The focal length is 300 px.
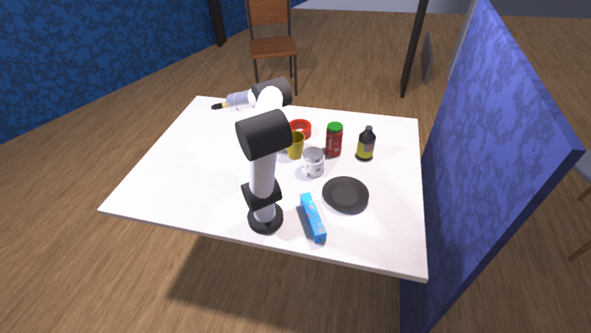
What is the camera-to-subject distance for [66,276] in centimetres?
174.1

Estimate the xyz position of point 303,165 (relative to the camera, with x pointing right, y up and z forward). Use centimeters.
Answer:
(3.2, 0.4, 116.9)

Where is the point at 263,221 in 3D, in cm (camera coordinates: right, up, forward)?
(-10.9, -18.6, 100.3)

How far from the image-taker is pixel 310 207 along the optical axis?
1031mm

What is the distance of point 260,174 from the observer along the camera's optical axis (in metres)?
0.78

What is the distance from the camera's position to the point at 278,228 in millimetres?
1020

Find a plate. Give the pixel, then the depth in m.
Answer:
(345, 194), 1.126 m

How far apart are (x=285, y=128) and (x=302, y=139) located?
595 mm

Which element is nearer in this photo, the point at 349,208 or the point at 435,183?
the point at 349,208

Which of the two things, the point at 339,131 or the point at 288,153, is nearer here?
the point at 339,131

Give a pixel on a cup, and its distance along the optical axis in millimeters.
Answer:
(297, 147), 1213 millimeters

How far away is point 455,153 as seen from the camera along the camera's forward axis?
1.08 m

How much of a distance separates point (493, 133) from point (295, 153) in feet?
2.23

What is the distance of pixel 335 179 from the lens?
1164mm

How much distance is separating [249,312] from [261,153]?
1.22 meters

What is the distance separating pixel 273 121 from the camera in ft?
2.16

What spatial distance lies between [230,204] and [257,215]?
167 millimetres

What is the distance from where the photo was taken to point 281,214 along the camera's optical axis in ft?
3.38

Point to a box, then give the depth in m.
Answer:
(312, 217), 1.001 m

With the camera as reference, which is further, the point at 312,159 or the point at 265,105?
the point at 312,159

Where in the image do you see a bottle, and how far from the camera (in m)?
(366, 143), 1.194 m
